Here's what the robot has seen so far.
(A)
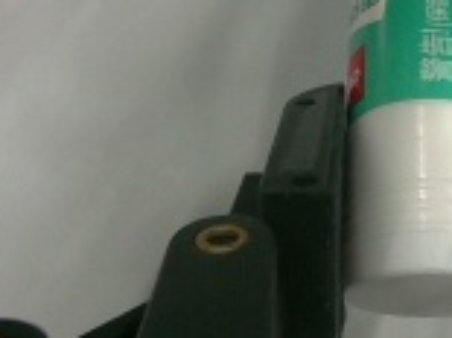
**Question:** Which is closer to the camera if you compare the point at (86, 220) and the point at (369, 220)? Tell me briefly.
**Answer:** Going with the point at (369, 220).

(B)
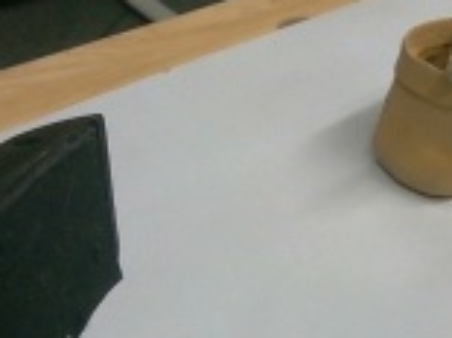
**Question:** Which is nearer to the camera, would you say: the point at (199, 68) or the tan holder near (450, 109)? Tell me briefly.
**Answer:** The tan holder near (450, 109) is closest.

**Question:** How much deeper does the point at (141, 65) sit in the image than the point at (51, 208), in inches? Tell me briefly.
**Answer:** I'd say 16.6 inches.

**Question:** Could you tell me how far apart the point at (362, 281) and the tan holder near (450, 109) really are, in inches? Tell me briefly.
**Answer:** My estimate is 3.9 inches.

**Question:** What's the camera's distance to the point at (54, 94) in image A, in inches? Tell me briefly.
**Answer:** I'd say 6.8 inches.

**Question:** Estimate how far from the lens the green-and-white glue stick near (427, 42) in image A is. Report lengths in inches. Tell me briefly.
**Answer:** Roughly 3.2 inches.

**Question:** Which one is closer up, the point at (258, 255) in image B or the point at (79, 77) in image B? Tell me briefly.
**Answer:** It looks like the point at (258, 255) in image B is nearer.

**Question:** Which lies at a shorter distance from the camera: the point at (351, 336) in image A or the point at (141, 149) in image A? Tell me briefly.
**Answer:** The point at (351, 336) in image A is closest.

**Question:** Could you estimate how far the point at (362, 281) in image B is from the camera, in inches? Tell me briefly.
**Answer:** Around 12.0 inches.

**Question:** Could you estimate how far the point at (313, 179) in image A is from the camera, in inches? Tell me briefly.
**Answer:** Around 2.7 inches.

